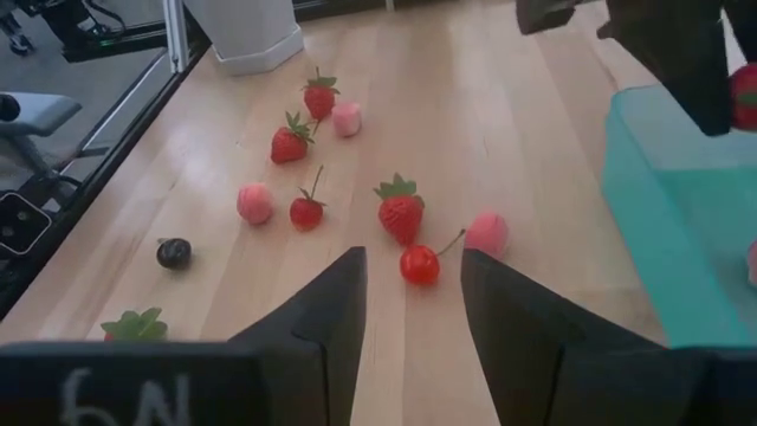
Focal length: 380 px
Question: Would pushing the red cherry-like fruit seen at (305,208) toward the gripper mean moving it leftward in the camera's view?
(A) no
(B) yes
Answer: A

Question: If a tool sits on the left side of the red cherry-like fruit seen at (305,208) in the camera's view and pushes it sideways, will the red cherry-like fruit seen at (305,208) move away from the gripper?
(A) no
(B) yes
Answer: A

